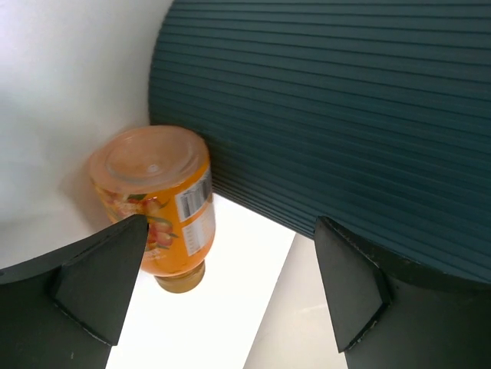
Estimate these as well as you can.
[INFO] the orange bottle seen at (150, 172) offset from fingertips along pointing direction: 14 millimetres.
